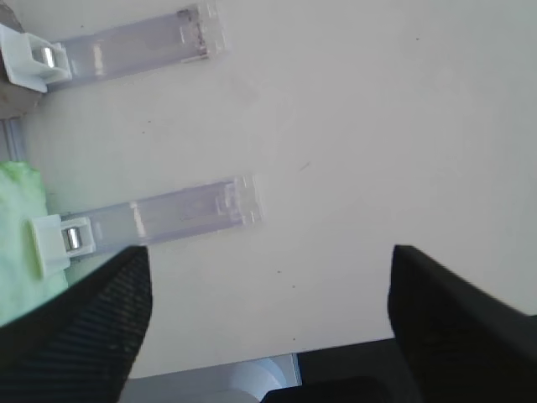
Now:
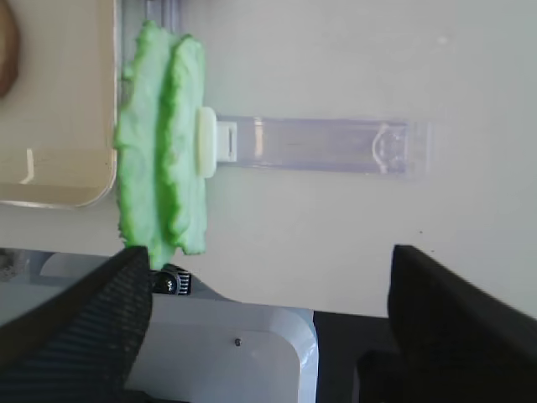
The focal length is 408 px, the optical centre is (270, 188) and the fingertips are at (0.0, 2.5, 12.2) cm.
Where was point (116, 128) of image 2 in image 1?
out of view
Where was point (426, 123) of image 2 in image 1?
[251, 175]
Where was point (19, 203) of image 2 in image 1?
out of view
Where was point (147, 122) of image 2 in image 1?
out of view
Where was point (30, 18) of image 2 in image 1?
out of view
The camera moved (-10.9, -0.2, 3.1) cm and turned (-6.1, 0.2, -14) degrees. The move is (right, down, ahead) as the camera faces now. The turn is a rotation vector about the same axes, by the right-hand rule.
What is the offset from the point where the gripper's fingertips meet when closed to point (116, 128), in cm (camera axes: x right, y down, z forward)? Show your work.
Same point in image 1: out of view, so can't triangulate
Estimated depth ≈ 15.5 cm
Right of the camera = (x − centre x) × depth / focal length = (116 − 270) × 15.5 / 408 = -5.9 cm
Down from the camera = (y − centre y) × depth / focal length = (128 − 188) × 15.5 / 408 = -2.3 cm
From the fingertips = (right, down, depth) − fingertips = (-5.9, -2.3, 15.5) − (0.0, 2.5, 12.2) = (-5.9, -4.8, 3.3) cm
Between the fingers? no
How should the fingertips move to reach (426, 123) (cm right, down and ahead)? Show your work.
Same point in image 1: (251, 175)
Lens distortion: small
Corrected for the turn = (251, 175) rotated by (6.1, -0.2, 14) degrees = (258, 127)
Disparity in x = 258 − 426 = -168 px
Pixels from centre = 258 − 270 = -12 px
Depth = (focal length × move right − pixels from centre × move ahead) / disparity = (408 × (-10.9) − (-12) × 3.1) / (-168) = (-4447.2 − (-37.2)) / (-168) = -4410 / (-168) = 26.2 cm
Right of the camera = (x − centre x) × depth / focal length = (426 − 270) × 26.2 / 408 = 10.0 cm
Down from the camera = (y − centre y) × depth / focal length = (123 − 188) × 26.2 / 408 = -4.2 cm
From the fingertips = (right, down, depth) − fingertips = (10.0, -4.2, 26.2) − (0.0, 2.5, 12.2) = (10.0, -6.7, 14.0) cm
Between the fingers? no
